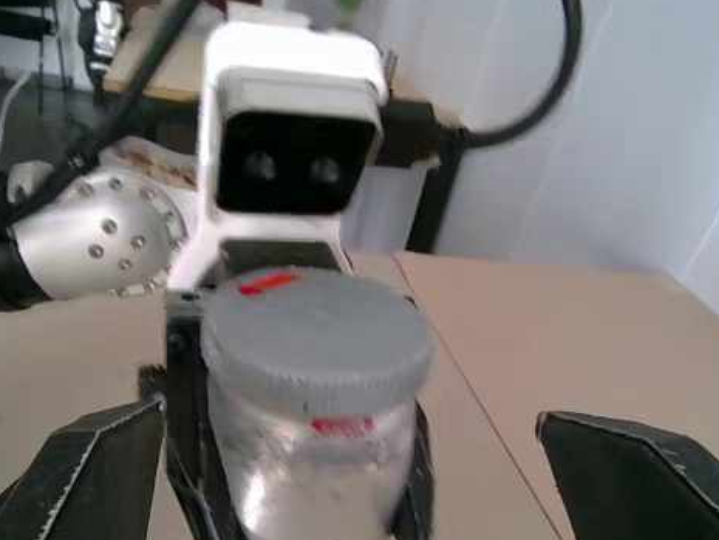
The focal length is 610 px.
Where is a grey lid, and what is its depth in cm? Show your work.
Position in the image: (323, 344)
Edge pixels: (204, 314), (426, 368)
Size in pixels = sqrt((426 - 204)^2 + (368 - 314)^2) = 228 px
True size ≈ 4.4 cm
Depth = focal length * true size / size in pixels = 610 * 4.4 / 228 = 11.8 cm
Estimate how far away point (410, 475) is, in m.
0.131
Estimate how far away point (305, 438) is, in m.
0.106
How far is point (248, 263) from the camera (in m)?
0.171
